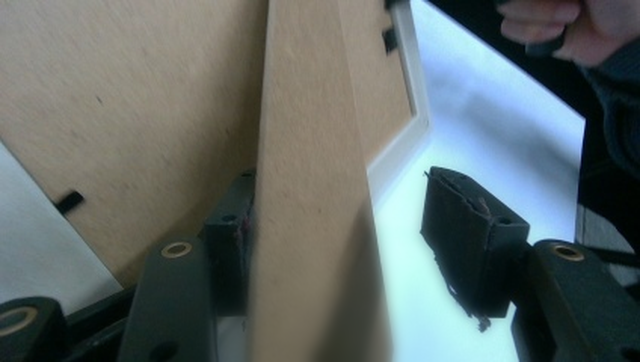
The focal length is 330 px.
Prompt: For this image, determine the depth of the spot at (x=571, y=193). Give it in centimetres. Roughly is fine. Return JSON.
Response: {"estimate_cm": 32}

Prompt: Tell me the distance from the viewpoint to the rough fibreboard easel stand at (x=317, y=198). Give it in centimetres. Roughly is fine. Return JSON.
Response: {"estimate_cm": 9}

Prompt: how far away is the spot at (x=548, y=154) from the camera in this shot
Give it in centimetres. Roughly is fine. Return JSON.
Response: {"estimate_cm": 34}

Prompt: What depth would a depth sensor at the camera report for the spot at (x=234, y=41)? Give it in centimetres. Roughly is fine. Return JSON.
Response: {"estimate_cm": 14}

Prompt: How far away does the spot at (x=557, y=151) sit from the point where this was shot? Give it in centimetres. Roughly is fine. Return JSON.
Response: {"estimate_cm": 36}

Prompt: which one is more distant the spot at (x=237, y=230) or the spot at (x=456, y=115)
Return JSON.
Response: {"estimate": "spot at (x=456, y=115)"}

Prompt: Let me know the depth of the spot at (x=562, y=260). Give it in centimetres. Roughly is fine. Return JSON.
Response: {"estimate_cm": 6}

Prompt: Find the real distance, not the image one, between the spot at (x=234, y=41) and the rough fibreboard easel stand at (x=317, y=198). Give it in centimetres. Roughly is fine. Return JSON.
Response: {"estimate_cm": 9}

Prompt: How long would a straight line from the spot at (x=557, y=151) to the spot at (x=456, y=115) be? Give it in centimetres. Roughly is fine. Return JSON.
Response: {"estimate_cm": 14}

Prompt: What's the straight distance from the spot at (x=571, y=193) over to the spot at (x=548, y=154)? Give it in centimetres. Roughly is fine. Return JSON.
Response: {"estimate_cm": 5}

